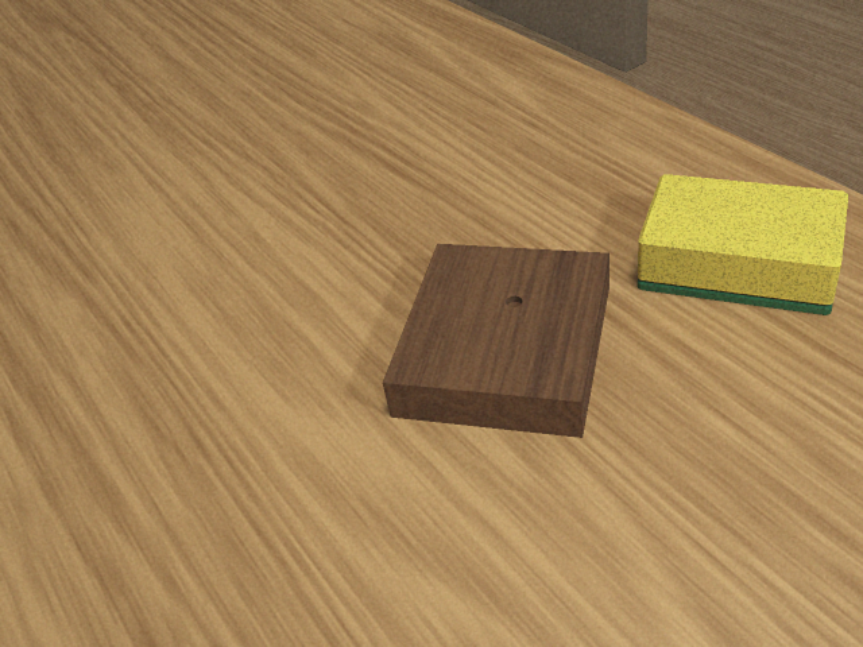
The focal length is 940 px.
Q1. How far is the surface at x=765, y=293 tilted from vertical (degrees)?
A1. 4°

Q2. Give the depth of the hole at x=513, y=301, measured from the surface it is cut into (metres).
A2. 0.004 m

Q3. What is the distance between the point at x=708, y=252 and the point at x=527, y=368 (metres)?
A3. 0.115 m

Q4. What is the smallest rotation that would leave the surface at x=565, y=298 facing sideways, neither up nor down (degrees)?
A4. 90°

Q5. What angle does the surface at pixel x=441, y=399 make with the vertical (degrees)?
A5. 0°

